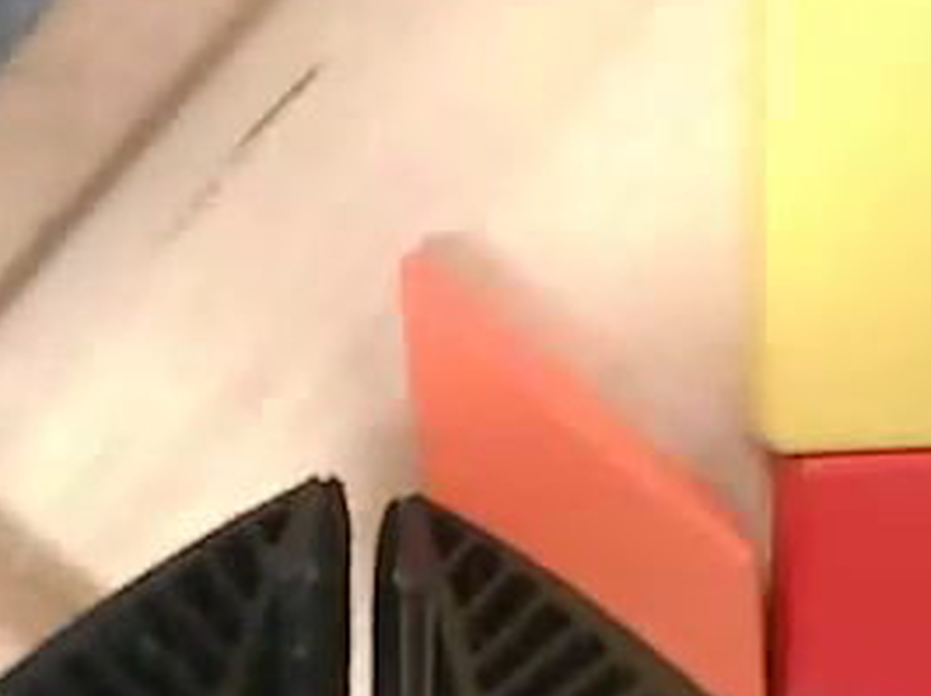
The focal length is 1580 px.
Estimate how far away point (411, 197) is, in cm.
12.4
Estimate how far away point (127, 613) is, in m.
0.105
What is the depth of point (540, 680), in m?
0.101
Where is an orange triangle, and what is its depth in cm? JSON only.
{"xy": [526, 452], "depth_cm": 12.3}
